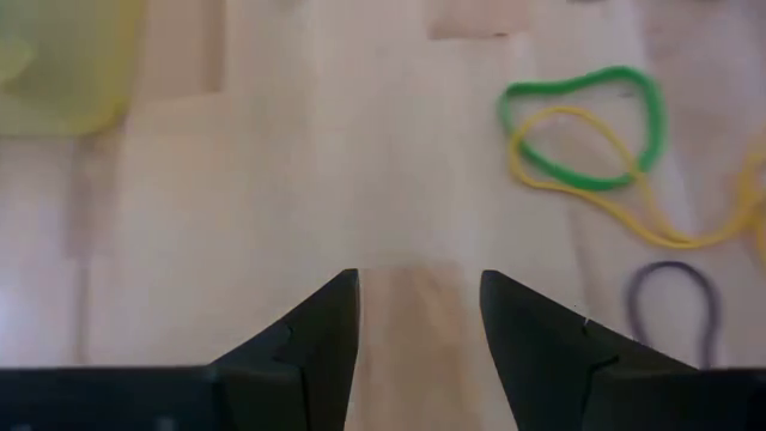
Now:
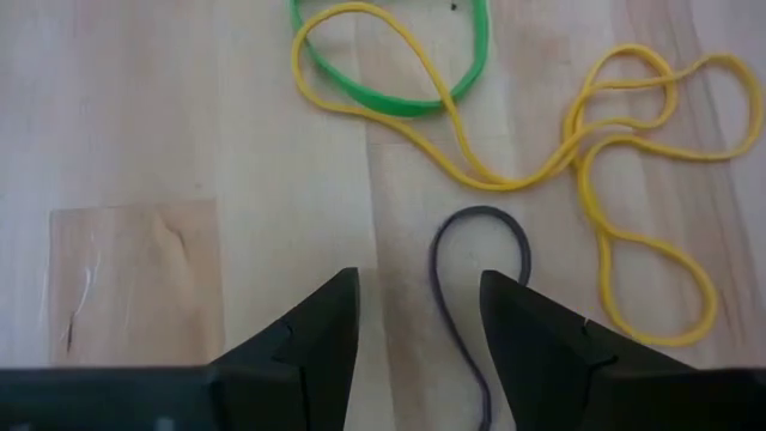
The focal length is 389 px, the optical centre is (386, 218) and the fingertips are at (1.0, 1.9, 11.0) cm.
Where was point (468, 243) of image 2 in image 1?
[660, 292]
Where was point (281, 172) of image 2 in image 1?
[505, 238]
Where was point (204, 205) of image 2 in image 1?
[451, 265]
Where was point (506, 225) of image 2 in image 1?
[693, 276]
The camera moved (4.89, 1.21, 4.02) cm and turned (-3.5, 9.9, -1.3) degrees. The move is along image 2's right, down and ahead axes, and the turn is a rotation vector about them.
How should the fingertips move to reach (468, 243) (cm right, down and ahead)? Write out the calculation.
In image 1: (660, 292)
Lens distortion: small
Corrected for the turn = (660, 292) rotated by (3.5, -9.9, 1.3) degrees = (566, 267)
Parallax in x = 566 - 468 = 98 px
Pixels from centre = 566 - 386 = 180 px
Depth = (focal length * move right - pixels from centre * move ahead) / parallax = (389 * 4.89 - 180 * 4.02) / 98 = (1902.21 - 723.6) / 98 = 1178.61 / 98 = 12.0 cm
Right of the camera = (x - centre x) * depth / focal length = (468 - 386) * 12.0 / 389 = 2.5 cm
Down from the camera = (y - centre y) * depth / focal length = (243 - 218) * 12.0 / 389 = 0.8 cm
From the fingertips = (right, down, depth) - fingertips = (2.5, 0.8, 12.0) - (1.0, 1.9, 11.0) = (1.5, -1.1, 1.0) cm
Would closing now pinch that exact spot? maybe
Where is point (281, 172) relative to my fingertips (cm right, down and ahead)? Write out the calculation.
In image 1: (505, 238)
Lens distortion: small
Corrected for the turn = (505, 238) rotated by (3.5, -9.9, 1.3) degrees = (434, 216)
Parallax in x = 434 - 281 = 153 px
Pixels from centre = 434 - 386 = 48 px
Depth = (focal length * move right - pixels from centre * move ahead) / parallax = (389 * 4.89 - 48 * 4.02) / 153 = (1902.21 - 192.96) / 153 = 1709.25 / 153 = 11.2 cm
Right of the camera = (x - centre x) * depth / focal length = (281 - 386) * 11.2 / 389 = -3.0 cm
Down from the camera = (y - centre y) * depth / focal length = (172 - 218) * 11.2 / 389 = -1.3 cm
From the fingertips = (right, down, depth) - fingertips = (-3.0, -1.3, 11.2) - (1.0, 1.9, 11.0) = (-4.0, -3.2, 0.2) cm
Would closing now pinch that exact spot? no
